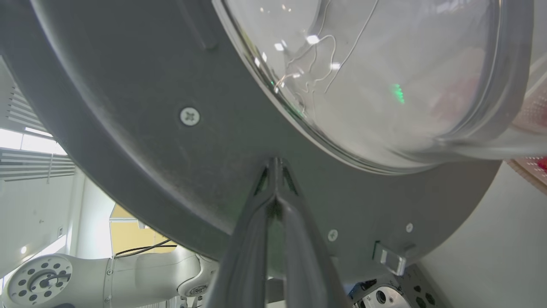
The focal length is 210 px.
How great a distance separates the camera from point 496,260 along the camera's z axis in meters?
0.41

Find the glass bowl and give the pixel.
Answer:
[384,76]

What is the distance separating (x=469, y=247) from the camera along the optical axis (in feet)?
1.48
